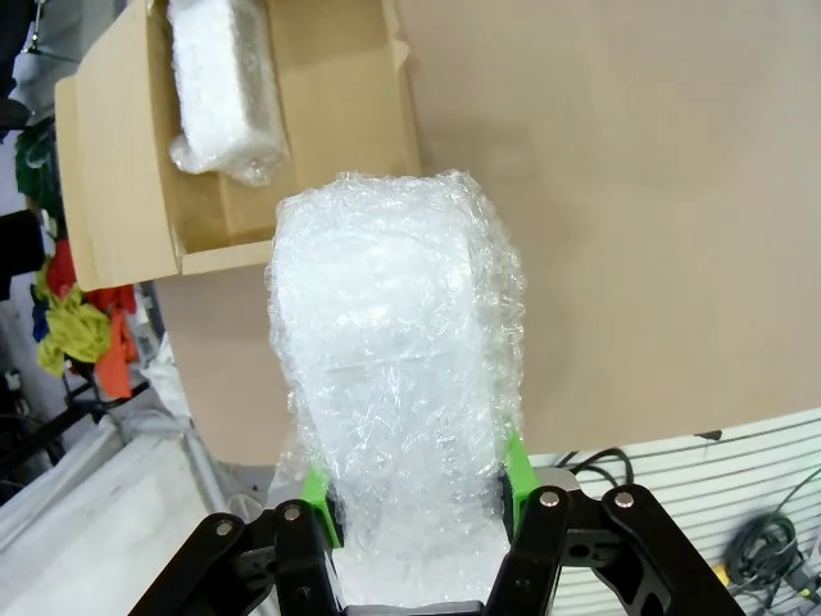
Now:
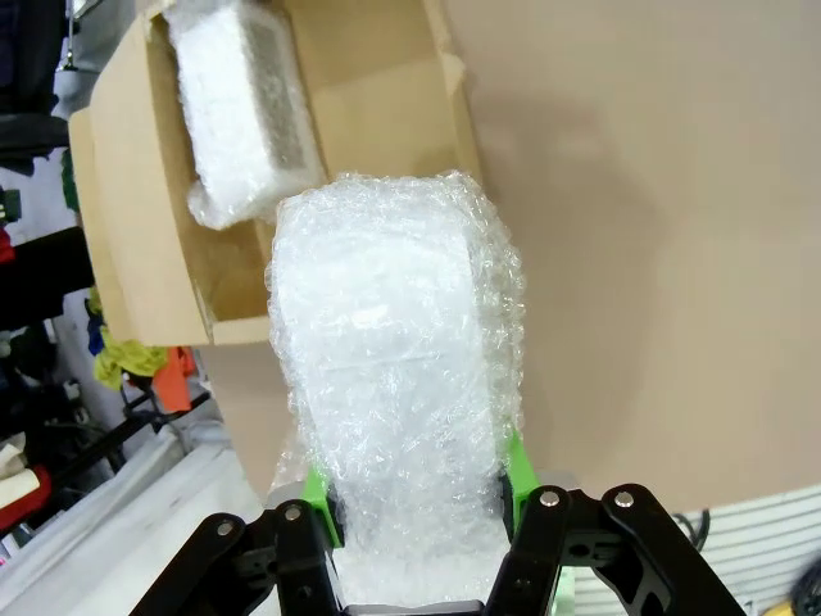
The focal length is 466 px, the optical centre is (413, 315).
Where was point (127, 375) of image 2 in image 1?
[70, 362]
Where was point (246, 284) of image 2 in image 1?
[212, 230]
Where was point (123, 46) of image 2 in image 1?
[123, 20]
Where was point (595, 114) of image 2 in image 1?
[515, 96]
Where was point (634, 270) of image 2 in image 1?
[545, 224]
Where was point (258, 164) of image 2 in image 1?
[235, 122]
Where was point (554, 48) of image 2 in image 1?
[484, 42]
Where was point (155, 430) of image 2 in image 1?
[95, 420]
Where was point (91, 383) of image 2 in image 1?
[33, 371]
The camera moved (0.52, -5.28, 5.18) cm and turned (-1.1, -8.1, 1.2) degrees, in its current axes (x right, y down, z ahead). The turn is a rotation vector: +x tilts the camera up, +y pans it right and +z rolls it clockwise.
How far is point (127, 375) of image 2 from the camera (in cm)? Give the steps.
Match in image 1: (70, 362)
Lens distortion: too large to triangulate
Estimated depth ≈ 146.7 cm
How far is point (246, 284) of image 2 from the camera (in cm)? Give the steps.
Match in image 1: (212, 230)
Lens distortion: too large to triangulate
Estimated depth ≈ 33.4 cm
